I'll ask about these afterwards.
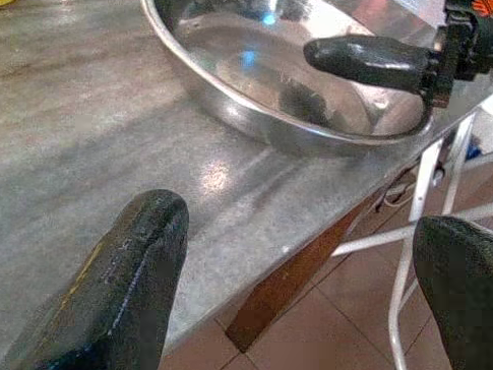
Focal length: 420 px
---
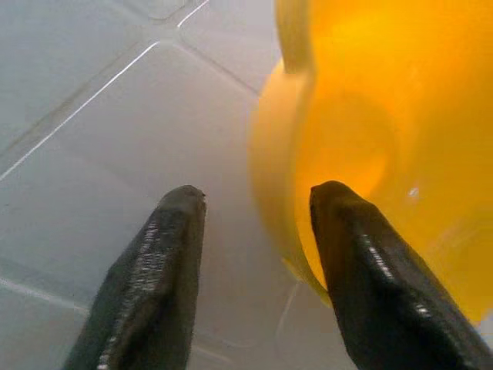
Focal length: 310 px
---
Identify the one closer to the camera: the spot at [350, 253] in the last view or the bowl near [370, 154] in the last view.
Comparing how far the spot at [350, 253] in the last view and the bowl near [370, 154] in the last view are from the camera, the nearer is the spot at [350, 253] in the last view.
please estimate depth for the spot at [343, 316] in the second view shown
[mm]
Measured from the camera, the spot at [343, 316] in the second view shown is 73 millimetres away.
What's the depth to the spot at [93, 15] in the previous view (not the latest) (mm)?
The spot at [93, 15] in the previous view (not the latest) sits 216 millimetres from the camera.
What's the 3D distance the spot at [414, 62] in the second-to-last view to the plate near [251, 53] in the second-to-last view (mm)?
Going straight from the spot at [414, 62] in the second-to-last view to the plate near [251, 53] in the second-to-last view covers 93 millimetres.
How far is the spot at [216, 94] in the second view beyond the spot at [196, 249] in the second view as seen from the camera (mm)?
The spot at [216, 94] in the second view is farther from the camera than the spot at [196, 249] in the second view by 48 millimetres.
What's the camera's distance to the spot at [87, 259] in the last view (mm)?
Seen from the camera, the spot at [87, 259] in the last view lies at a depth of 93 millimetres.
